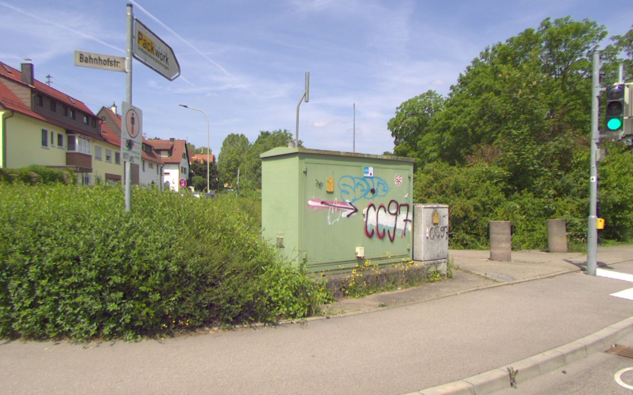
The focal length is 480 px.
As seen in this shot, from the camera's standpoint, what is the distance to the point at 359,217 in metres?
7.65

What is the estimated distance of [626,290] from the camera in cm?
854

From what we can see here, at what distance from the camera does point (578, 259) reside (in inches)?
462

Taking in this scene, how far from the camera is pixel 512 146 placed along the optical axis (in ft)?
58.7

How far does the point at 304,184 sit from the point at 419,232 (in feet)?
9.90

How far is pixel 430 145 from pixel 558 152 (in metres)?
40.5

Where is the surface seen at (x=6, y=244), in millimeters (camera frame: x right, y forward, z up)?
(-2906, 4177, -425)

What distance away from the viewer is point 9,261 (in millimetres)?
4108

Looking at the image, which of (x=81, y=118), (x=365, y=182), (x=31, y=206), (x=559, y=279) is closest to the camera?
(x=31, y=206)

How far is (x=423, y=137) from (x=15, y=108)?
1776 inches

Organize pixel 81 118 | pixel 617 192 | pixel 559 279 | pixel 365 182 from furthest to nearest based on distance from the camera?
pixel 81 118, pixel 617 192, pixel 559 279, pixel 365 182

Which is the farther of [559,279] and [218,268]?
[559,279]

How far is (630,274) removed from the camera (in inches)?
397

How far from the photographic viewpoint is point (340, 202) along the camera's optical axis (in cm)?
738

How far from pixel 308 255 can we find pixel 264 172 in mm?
1475

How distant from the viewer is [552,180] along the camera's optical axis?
17.6 m

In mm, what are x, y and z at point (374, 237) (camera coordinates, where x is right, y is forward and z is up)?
(929, 7867, -626)

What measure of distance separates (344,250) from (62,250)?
4.26 meters

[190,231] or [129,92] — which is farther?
[190,231]

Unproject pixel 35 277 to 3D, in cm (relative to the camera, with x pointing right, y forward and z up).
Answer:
(-264, 420, -72)

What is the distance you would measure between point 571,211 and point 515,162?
2410 mm

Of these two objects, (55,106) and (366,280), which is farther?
(55,106)

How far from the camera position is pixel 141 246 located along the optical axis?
4553mm
